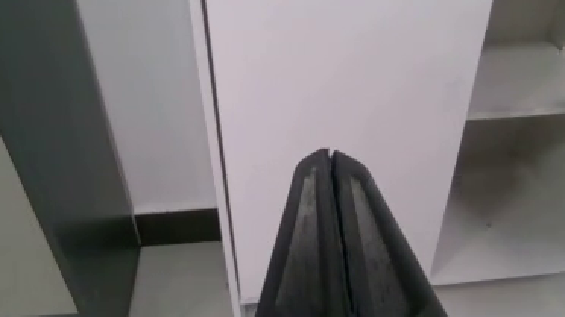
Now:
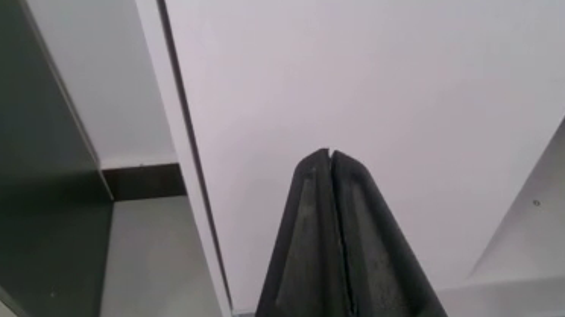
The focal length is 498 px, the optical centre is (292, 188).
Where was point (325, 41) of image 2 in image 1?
[303, 58]
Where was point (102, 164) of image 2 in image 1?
[135, 210]
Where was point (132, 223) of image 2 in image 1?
[156, 264]
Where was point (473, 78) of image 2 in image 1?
[400, 85]
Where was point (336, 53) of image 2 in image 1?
[310, 66]
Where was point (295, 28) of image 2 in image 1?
[285, 49]
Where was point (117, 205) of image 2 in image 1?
[143, 249]
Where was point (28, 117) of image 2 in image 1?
[90, 152]
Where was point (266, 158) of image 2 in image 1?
[268, 147]
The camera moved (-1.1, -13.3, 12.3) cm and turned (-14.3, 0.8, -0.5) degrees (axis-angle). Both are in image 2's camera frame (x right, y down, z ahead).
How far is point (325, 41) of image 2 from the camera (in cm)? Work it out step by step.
Match in image 1: (303, 58)
Lens distortion: small
Corrected for the turn = (303, 58) rotated by (14.3, -0.8, 0.5) degrees = (299, -87)
Disparity in y = -87 - 41 = -128 px
Pixels from centre = -87 - 188 = -275 px
Depth = (focal length * move down - pixels from centre * move ahead) / disparity = (498 * (-13.3) - (-275) * 12.3) / (-128) = (-6623.4 - (-3382.5)) / (-128) = -3240.9 / (-128) = 25.3 cm
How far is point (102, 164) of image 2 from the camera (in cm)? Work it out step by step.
Match in image 1: (135, 210)
Lens distortion: small
Corrected for the turn = (135, 210) rotated by (14.3, -0.8, 0.5) degrees = (124, 83)
Disparity in y = 83 - 164 = -81 px
Pixels from centre = 83 - 188 = -105 px
Depth = (focal length * move down - pixels from centre * move ahead) / disparity = (498 * (-13.3) - (-105) * 12.3) / (-81) = (-6623.4 - (-1291.5)) / (-81) = -5331.9 / (-81) = 65.8 cm
